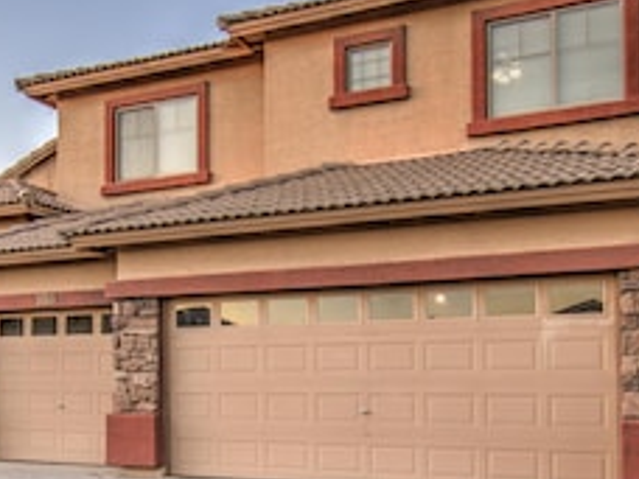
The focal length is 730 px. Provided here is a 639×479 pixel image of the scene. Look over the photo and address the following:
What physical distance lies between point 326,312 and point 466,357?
2.03m

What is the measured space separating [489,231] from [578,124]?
2.99m

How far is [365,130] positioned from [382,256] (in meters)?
3.48

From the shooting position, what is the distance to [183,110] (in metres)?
14.7

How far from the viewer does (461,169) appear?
10616 mm

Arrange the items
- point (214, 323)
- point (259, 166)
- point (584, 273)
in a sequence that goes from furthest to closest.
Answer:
point (259, 166) > point (214, 323) > point (584, 273)

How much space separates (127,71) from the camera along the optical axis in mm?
14838

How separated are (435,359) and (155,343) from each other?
421 cm

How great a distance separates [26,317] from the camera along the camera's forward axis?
12.8 m

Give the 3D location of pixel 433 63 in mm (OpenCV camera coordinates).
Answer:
(1786, -2742, 12400)

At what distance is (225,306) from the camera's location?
10756mm

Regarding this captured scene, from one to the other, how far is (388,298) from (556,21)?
17.0ft

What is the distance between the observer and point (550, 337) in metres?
9.10

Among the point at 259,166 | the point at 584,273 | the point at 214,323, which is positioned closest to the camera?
the point at 584,273

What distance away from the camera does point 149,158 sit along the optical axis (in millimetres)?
14866

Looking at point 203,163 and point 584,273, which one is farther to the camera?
point 203,163

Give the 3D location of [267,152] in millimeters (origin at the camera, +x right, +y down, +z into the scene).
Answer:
(-950, -1468, 13326)

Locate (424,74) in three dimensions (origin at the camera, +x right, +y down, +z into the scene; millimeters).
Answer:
(1661, -2580, 12441)

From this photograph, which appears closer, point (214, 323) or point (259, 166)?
point (214, 323)

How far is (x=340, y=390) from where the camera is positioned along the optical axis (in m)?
9.89

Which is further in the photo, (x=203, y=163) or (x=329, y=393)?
(x=203, y=163)

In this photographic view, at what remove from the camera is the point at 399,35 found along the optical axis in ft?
41.4

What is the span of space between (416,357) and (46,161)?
11.2 meters
